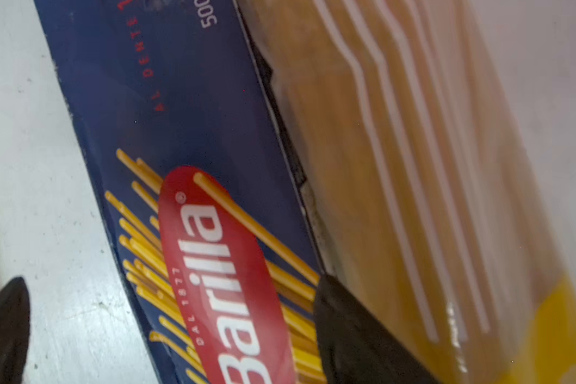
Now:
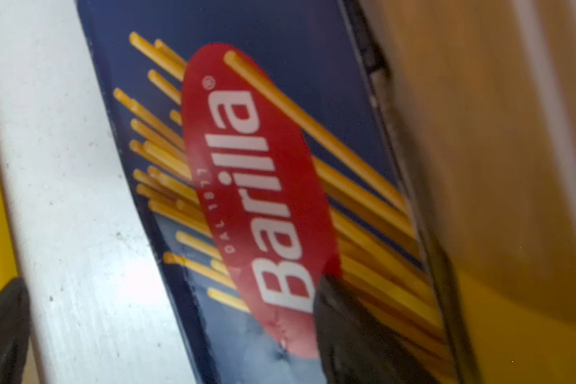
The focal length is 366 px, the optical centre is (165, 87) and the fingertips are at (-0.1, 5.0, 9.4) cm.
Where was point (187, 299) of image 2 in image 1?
[171, 375]
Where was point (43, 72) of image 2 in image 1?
[29, 157]
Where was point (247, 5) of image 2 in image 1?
[210, 137]
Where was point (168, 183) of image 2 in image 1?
[150, 275]
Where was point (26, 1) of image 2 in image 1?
[13, 95]
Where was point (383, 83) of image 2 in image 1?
[308, 195]
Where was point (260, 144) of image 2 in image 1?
[224, 251]
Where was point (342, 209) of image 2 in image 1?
[292, 305]
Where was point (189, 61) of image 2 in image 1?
[164, 178]
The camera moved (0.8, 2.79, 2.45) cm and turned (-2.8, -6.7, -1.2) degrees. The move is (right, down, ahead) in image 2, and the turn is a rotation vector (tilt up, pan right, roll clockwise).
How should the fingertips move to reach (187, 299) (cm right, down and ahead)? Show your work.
Match in image 1: (171, 375)
Lens distortion: small, but non-square pixels can throw off triangulation
Depth ≈ 10.7 cm
Right of the camera ≈ 0.7 cm
Down from the camera ≈ 5.8 cm
Offset = (right, down, depth) - fingertips = (0.7, 5.8, 10.7) - (-0.1, 5.0, 9.4) = (0.8, 0.8, 1.3) cm
Is that point where the fingertips would close? maybe
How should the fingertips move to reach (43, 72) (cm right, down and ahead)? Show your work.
Match in image 1: (29, 157)
Lens distortion: small, but non-square pixels can throw off triangulation
Depth ≈ 15.9 cm
Right of the camera = (x - centre x) · depth / focal length = (43 - 165) · 15.9 / 366 = -5.3 cm
Down from the camera = (y - centre y) · depth / focal length = (72 - 87) · 15.9 / 366 = -0.7 cm
Offset = (right, down, depth) - fingertips = (-5.3, -0.7, 15.9) - (-0.1, 5.0, 9.4) = (-5.2, -5.7, 6.5) cm
Is that point where the fingertips would close? no
